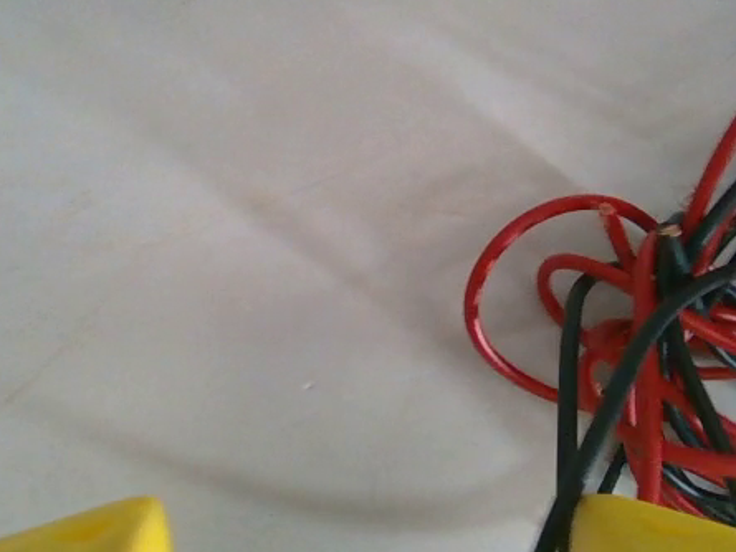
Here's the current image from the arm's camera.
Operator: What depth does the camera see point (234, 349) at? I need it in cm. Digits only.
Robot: 14.2
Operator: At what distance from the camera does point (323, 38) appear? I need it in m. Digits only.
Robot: 0.154
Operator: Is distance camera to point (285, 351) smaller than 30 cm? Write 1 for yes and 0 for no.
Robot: 1
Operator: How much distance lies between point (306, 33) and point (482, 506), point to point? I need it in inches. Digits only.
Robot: 4.6
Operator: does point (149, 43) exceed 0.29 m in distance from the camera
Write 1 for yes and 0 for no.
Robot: 0
